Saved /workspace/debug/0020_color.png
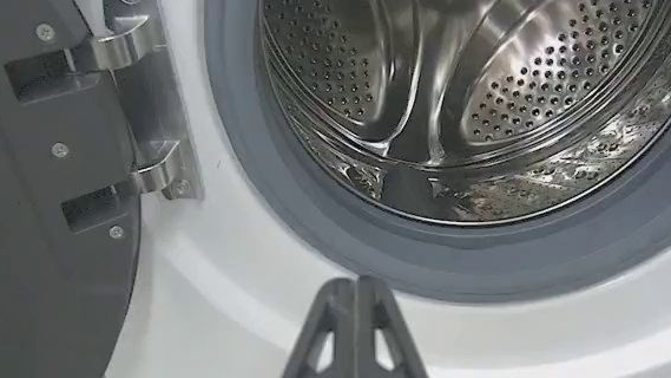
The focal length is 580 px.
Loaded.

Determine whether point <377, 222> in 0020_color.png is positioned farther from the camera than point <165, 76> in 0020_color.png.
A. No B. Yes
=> B.
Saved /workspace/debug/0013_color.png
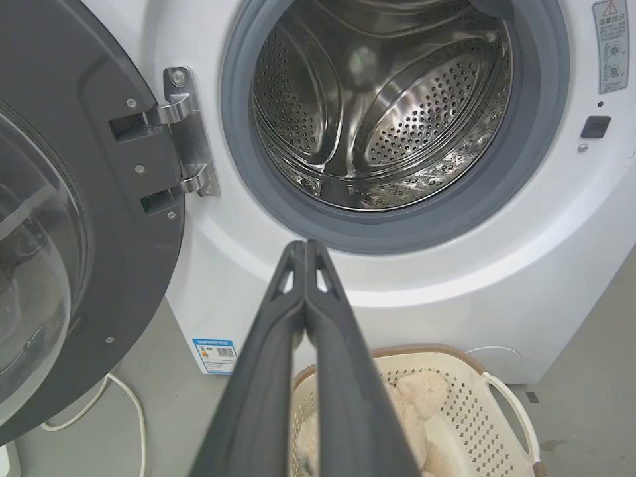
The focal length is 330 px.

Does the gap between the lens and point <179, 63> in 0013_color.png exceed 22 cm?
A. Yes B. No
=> A.
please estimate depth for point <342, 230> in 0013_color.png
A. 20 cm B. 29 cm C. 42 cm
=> C.
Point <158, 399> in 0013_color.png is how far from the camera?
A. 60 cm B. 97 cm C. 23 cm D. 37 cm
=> A.
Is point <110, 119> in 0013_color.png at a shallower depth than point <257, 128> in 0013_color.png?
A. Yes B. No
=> A.
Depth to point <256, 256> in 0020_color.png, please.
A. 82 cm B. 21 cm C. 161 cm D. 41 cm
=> D.
